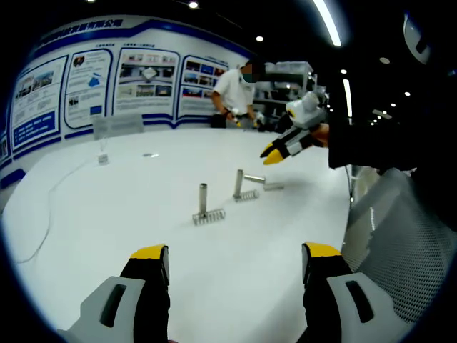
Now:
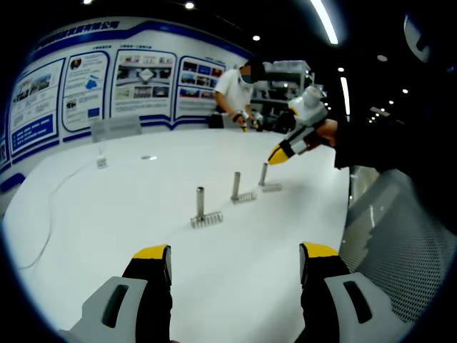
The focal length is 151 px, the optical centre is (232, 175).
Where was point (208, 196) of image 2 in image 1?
[210, 193]
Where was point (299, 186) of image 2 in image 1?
[301, 186]
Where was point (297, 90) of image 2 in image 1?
[299, 91]
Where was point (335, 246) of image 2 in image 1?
[337, 246]
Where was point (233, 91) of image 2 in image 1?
[233, 90]
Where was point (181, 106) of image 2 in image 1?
[183, 106]
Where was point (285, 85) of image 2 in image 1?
[288, 86]
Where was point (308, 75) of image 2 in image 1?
[310, 76]
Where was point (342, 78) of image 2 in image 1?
[345, 80]
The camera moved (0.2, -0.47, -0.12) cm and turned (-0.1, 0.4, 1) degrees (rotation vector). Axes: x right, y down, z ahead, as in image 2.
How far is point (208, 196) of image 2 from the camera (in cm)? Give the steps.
Same point in image 1: (210, 193)
Lens distortion: small
Corrected for the turn = (210, 193) rotated by (0.1, -0.4, -1) degrees = (209, 193)
Parallax in y = 193 − 196 = -3 px, too small to triangulate
Depth by eye ≈ 30.8 cm
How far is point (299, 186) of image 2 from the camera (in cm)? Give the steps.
Same point in image 1: (301, 186)
Lens distortion: too large to triangulate
Depth by eye ≈ 40.4 cm
